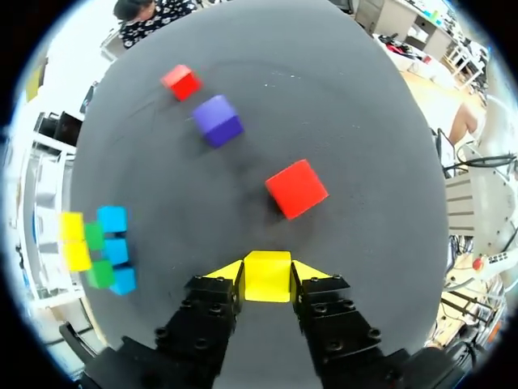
Question: dist the purple cube near x=216, y=117 to the red cube near x=297, y=190?
a) 18.0 cm
b) 8.3 cm
Answer: b) 8.3 cm

